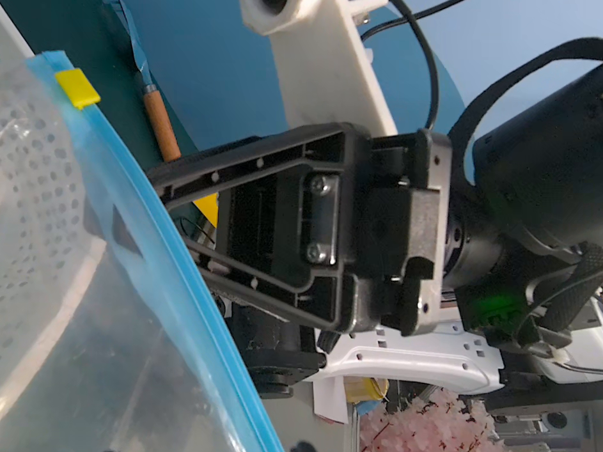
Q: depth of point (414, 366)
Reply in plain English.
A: About 406 mm.
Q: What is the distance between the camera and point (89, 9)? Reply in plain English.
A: Roughly 428 mm.
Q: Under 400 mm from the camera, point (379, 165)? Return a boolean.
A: true
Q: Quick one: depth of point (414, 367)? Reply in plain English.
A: Looks like 405 mm.
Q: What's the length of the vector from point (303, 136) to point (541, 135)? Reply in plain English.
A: Roughly 108 mm in a straight line.
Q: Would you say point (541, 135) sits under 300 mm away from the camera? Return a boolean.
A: true
